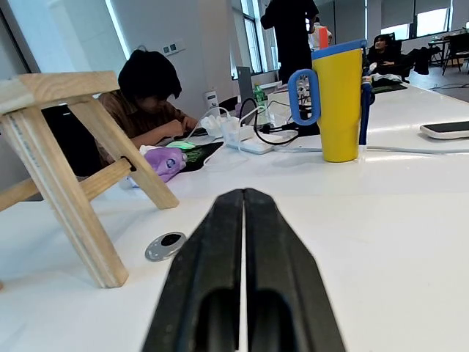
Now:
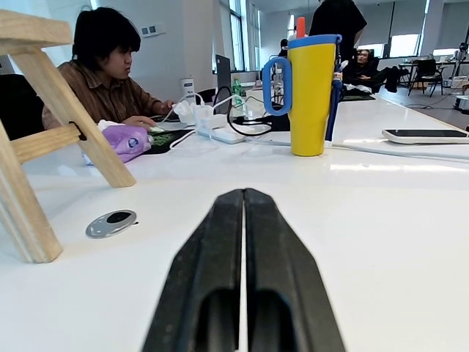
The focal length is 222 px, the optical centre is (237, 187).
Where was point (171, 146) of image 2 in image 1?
[204, 162]
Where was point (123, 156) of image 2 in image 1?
[163, 177]
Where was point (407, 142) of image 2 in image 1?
[449, 137]
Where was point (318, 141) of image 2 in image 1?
[351, 146]
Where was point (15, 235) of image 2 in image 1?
[90, 264]
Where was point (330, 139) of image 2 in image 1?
[364, 143]
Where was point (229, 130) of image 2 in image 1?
[257, 140]
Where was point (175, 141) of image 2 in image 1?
[207, 157]
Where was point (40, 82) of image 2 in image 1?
[95, 127]
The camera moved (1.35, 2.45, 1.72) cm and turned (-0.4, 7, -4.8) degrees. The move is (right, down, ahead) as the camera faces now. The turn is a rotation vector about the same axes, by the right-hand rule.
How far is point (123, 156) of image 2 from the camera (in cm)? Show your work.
In image 1: (163, 177)
Lens distortion: small
With the camera's turn undone = (163, 177) rotated by (0.4, -7, 4.8) degrees = (133, 167)
Shift in y = 167 - 156 = 11 px
Pixels from centre = 167 - 187 = -20 px
Depth = (focal length * move down - pixels from centre * move ahead) / shift = (222 * 2.45 - (-20) * 1.72) / 11 = (543.9 - (-34.4)) / 11 = 578.3 / 11 = 52.6 cm
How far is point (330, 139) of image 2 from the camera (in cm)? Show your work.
In image 1: (364, 143)
Lens distortion: small
With the camera's turn undone = (364, 143) rotated by (0.4, -7, 4.8) degrees = (333, 153)
Shift in y = 153 - 139 = 14 px
Pixels from centre = 153 - 187 = -34 px
Depth = (focal length * move down - pixels from centre * move ahead) / shift = (222 * 2.45 - (-34) * 1.72) / 14 = (543.9 - (-58.48)) / 14 = 602.38 / 14 = 43.0 cm
